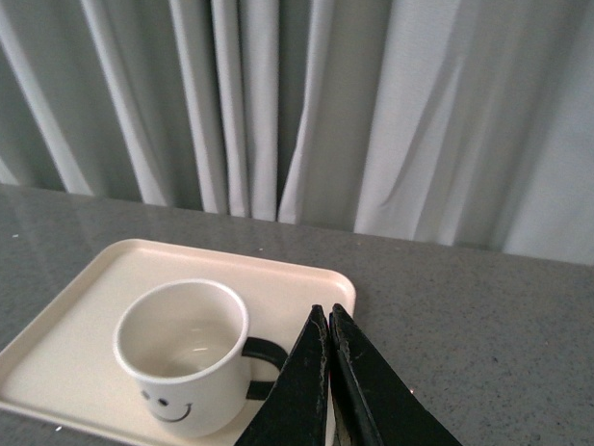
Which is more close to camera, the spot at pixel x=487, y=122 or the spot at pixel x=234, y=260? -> the spot at pixel x=487, y=122
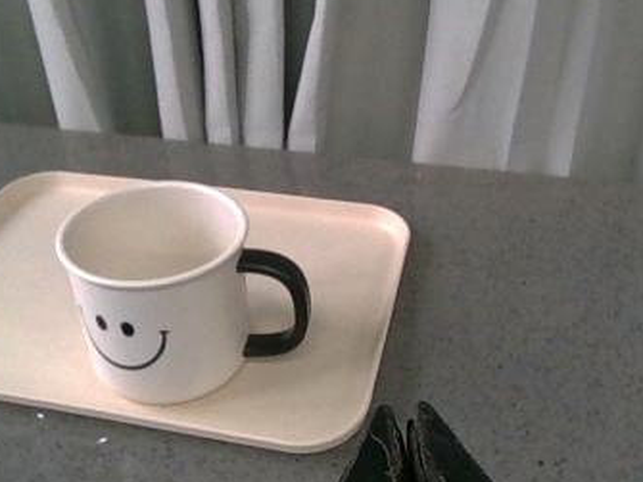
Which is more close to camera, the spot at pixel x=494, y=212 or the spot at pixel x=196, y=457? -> the spot at pixel x=196, y=457
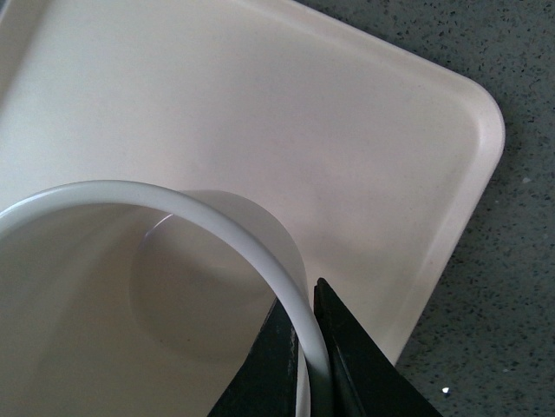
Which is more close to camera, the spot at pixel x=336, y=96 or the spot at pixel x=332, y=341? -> the spot at pixel x=332, y=341
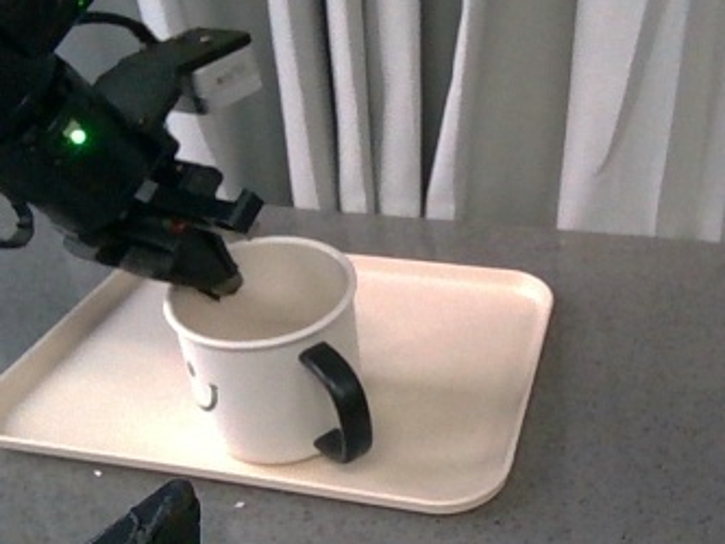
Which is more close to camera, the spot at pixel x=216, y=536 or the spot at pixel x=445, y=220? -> the spot at pixel x=216, y=536
